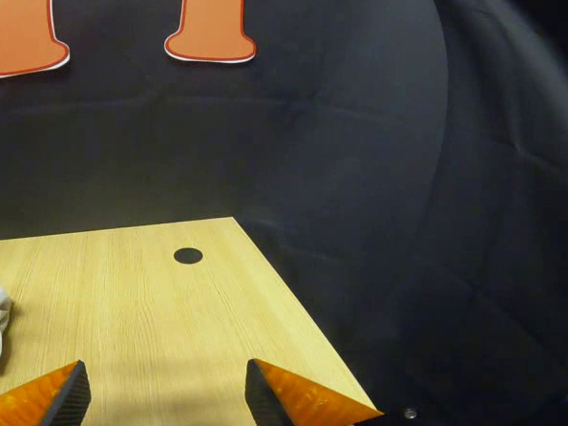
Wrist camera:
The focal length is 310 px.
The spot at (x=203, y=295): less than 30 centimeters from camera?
no
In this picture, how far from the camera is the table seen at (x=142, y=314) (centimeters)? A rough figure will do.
approx. 38 centimeters
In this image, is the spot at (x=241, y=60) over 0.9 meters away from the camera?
no
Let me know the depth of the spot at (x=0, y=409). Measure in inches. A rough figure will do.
approx. 2 inches
